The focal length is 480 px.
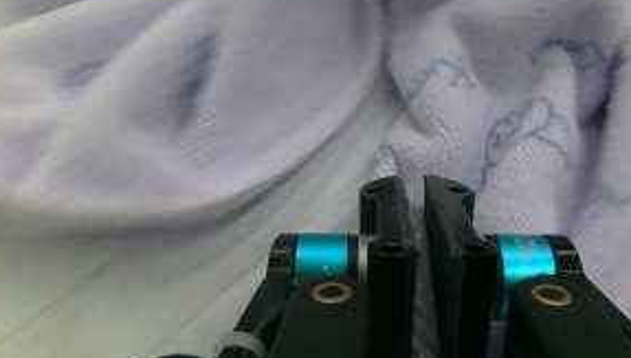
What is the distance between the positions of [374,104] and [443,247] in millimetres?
87

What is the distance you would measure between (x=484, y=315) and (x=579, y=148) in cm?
8.8

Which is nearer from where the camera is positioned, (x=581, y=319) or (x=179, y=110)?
(x=581, y=319)

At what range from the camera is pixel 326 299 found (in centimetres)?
6.7

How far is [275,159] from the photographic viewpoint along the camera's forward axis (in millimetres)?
136

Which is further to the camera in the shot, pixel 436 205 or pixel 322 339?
pixel 436 205

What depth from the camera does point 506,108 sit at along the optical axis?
0.138 m

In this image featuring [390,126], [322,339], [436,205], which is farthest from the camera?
[390,126]

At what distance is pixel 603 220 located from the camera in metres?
0.122

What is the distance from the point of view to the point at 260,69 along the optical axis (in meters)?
0.144

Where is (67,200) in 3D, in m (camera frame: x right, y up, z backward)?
(-0.053, -0.005, -0.107)

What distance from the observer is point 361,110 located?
0.529ft

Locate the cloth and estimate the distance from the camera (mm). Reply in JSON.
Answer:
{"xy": [579, 97], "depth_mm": 138}

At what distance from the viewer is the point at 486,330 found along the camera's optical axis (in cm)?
7.5

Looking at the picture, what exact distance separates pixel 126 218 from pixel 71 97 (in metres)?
0.039

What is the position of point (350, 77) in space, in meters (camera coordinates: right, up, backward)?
(0.012, 0.034, -0.160)

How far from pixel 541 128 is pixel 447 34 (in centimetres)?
4.3

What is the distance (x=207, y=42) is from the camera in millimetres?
140
